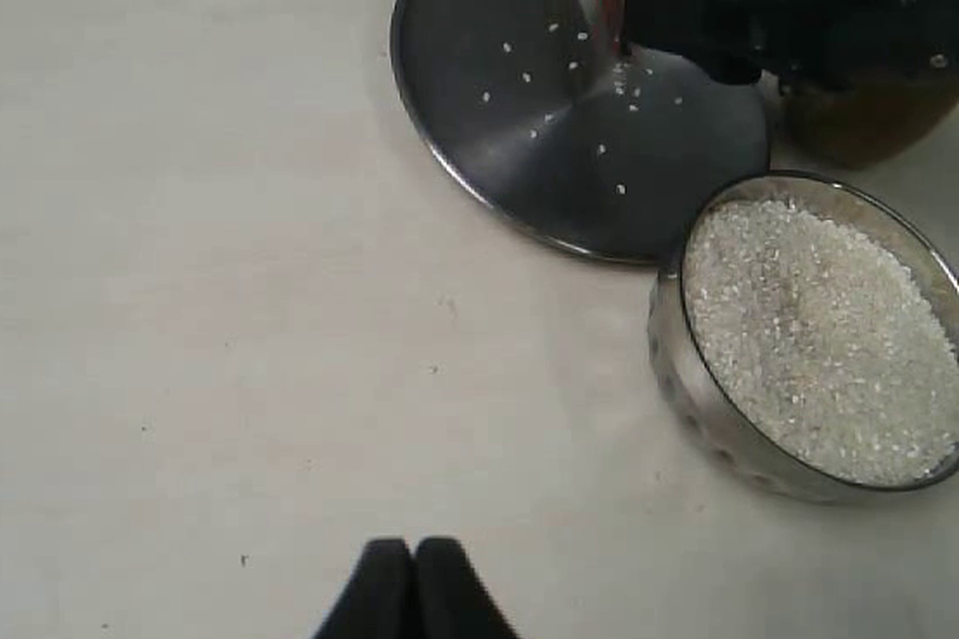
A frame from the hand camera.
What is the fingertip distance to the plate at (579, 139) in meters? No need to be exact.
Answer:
0.35 metres
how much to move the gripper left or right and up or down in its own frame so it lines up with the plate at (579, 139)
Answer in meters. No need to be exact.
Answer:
0.09 metres to the right; 0.03 metres up
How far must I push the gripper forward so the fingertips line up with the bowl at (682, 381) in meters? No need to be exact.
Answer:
0.20 metres
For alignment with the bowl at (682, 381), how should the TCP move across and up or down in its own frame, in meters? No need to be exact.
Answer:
0.11 metres to the right; 0.04 metres down
